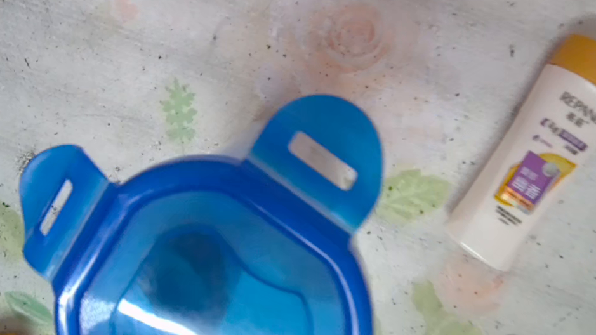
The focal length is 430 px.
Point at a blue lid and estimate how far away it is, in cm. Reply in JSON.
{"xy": [201, 267], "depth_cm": 10.9}
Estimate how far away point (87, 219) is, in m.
0.112
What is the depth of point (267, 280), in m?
0.109
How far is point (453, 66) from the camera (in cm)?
24.0
